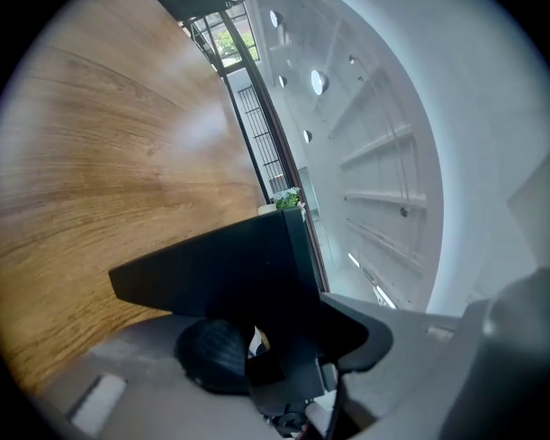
> Camera-to-point at column 176, row 146 range? Measure in cm.
18.7
> What's the distance to the point at column 340, row 162 from the camera position? Measure in cm.
519.3
> camera to the point at column 201, row 213 distance pls
Measure in cm.
21.6
> Quick one: the point at column 238, row 151 nearer the lens than the point at column 388, row 127? (Y/N)
Y
> How much distance lies between the point at column 176, row 223 and the point at column 201, row 213, point to point? Measure in cm.
5.8
> Which is more close to camera, the point at column 176, row 223 or the point at column 350, row 201?
point at column 176, row 223
> What is the true 3D distance from the point at column 176, row 146 to the point at column 388, row 127? Measure in cm.
386.8
